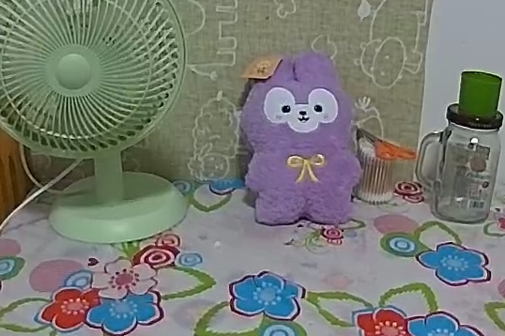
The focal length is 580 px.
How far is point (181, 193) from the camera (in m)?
0.74
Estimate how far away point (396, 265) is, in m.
0.62
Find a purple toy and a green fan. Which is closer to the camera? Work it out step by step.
Purple toy: pixel (301, 143), depth ≈ 68.5 cm
Green fan: pixel (80, 105), depth ≈ 53.5 cm
Compare the depths: 53.5 < 68.5
Answer: green fan
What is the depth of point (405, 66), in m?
0.78
